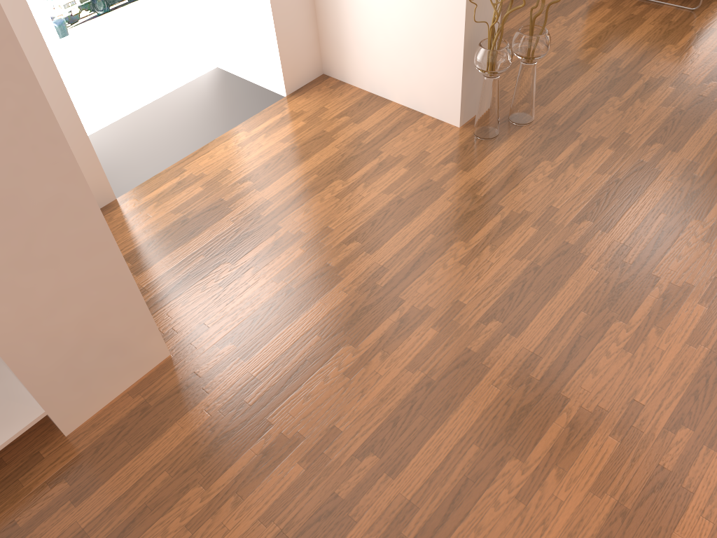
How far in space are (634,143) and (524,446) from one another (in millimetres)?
2017

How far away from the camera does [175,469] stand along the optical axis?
2.27m

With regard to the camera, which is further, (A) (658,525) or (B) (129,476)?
(B) (129,476)

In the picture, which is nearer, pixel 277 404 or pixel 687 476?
pixel 687 476

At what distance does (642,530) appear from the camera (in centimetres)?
201

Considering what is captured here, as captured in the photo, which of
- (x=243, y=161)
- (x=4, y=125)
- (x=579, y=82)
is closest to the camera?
(x=4, y=125)

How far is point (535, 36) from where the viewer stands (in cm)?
324

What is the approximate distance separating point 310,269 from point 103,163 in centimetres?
197

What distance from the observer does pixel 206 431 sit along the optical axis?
2.37 m

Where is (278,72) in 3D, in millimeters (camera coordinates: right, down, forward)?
(-512, -1254, 3963)

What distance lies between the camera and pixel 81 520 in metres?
2.17

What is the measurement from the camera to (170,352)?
8.69ft

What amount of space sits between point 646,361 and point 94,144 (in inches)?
134

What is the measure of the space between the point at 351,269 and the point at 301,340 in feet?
1.50

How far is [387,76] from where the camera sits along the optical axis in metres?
3.82

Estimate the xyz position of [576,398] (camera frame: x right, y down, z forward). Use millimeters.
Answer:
(828, 491, 2358)

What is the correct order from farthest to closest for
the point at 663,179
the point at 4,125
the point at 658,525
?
1. the point at 663,179
2. the point at 658,525
3. the point at 4,125

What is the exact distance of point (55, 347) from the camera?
2176 mm

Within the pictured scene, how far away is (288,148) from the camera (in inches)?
143

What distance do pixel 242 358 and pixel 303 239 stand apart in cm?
74

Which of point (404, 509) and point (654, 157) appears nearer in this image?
point (404, 509)

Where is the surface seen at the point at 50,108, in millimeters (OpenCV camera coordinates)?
(-887, -462, 1786)

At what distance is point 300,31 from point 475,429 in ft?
9.00
